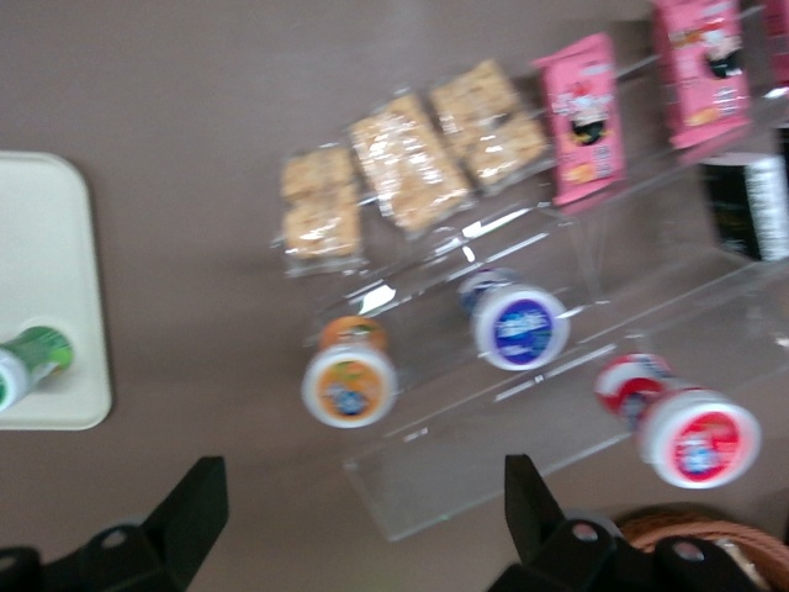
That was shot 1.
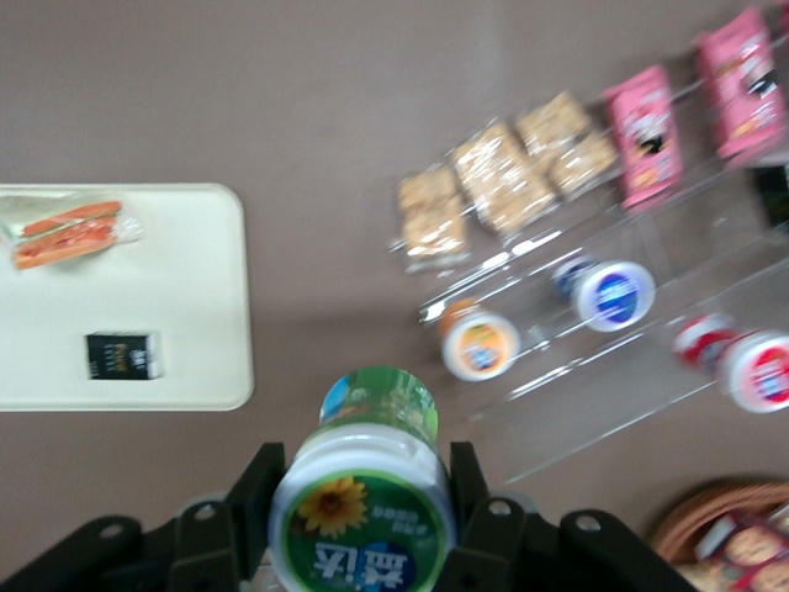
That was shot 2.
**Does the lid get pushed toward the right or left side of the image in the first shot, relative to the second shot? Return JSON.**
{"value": "left"}

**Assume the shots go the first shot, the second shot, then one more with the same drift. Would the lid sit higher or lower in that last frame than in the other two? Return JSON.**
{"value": "higher"}

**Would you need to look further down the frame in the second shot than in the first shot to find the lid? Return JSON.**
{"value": "no"}

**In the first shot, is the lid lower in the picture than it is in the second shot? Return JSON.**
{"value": "yes"}

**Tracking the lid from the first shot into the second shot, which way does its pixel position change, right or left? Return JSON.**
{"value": "right"}

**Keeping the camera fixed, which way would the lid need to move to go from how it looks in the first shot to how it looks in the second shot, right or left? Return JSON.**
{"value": "right"}

